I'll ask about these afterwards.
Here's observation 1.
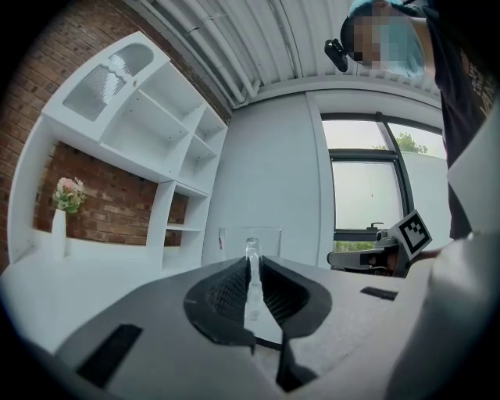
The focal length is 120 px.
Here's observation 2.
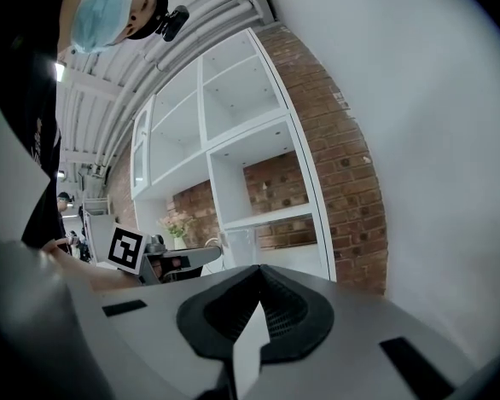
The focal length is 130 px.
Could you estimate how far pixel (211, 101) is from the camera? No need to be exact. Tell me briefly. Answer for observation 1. Approximately 1154 mm.
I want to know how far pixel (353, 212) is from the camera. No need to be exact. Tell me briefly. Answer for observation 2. Roughly 479 mm from the viewpoint.
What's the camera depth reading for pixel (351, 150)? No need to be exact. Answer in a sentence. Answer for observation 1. It's 1000 mm away.
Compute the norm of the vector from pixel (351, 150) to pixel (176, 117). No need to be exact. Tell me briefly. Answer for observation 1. approx 1705 mm
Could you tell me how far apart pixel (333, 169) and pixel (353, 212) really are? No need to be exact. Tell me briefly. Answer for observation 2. 217 mm
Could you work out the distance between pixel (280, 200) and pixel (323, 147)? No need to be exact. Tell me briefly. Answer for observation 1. Close to 616 mm.
